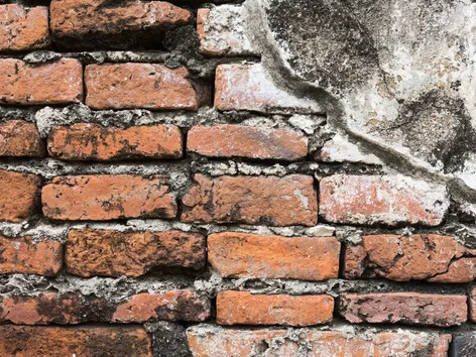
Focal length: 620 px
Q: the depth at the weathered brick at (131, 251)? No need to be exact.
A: 95 cm
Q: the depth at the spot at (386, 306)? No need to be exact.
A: 96 cm
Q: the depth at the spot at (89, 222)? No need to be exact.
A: 96 cm
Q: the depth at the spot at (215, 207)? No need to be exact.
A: 95 cm
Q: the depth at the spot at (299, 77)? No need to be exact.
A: 94 cm
